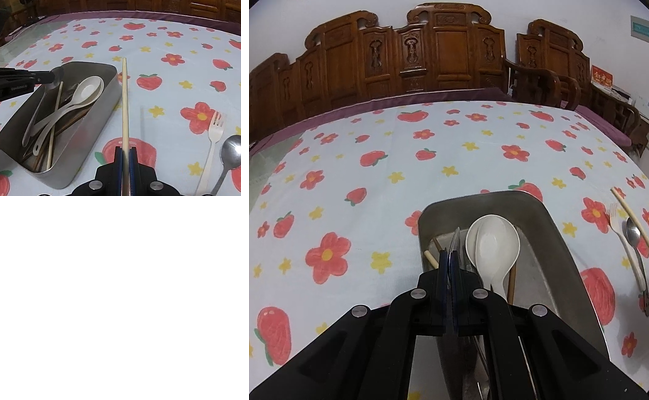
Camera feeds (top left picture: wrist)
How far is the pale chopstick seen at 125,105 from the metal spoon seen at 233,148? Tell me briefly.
Around 15.8 centimeters, point to point.
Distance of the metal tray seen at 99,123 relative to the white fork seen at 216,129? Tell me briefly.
Approximately 17.6 centimeters.
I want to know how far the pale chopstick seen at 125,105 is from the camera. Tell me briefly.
The pale chopstick seen at 125,105 sits about 16.3 centimeters away.
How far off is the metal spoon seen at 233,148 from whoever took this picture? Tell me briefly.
The camera is 17.8 centimeters from the metal spoon seen at 233,148.
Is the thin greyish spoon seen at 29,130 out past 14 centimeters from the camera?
yes
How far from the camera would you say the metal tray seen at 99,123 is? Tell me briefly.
About 23.9 centimeters from the camera.
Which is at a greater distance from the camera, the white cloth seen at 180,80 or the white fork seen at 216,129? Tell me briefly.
The white cloth is more distant.
